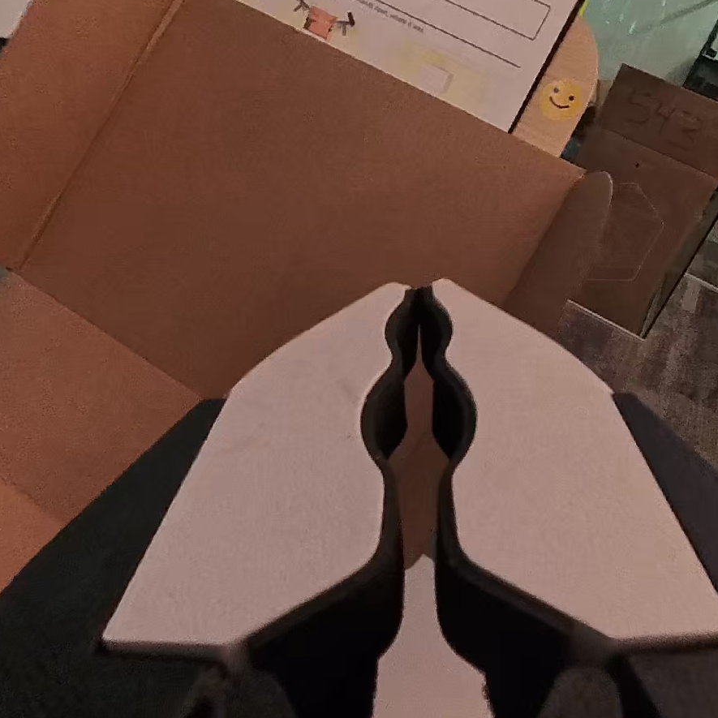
> Tell me the distance from the viewpoint to pixel <706, 350>. (Unit: cm)
281.8 centimeters
> Which of these is closer to the viewer: pixel <589, 189> or the lid at pixel <289, 191>?
Pixel <589, 189>
> Judging from the image, how far is pixel <677, 415> from the lid at pixel <289, 191>? (Unit: cm)
219.3 centimeters
> Find how much deeper pixel <698, 234> is than pixel <605, 592> in this image. (Unit: cm)
245.2 centimeters
> Depth-wise, which is further back, pixel <226, 250> or pixel <677, 415>?
Pixel <677, 415>
> Camera-to-pixel <532, 637> range? (Unit: cm)
6.6 centimeters
> Roughly how far is pixel <698, 234> from pixel <226, 250> in the actual scene? (Unit: cm)
261.3 centimeters
> how far between pixel <706, 350> and pixel <589, 189>
(Unit: cm)
289.4 centimeters
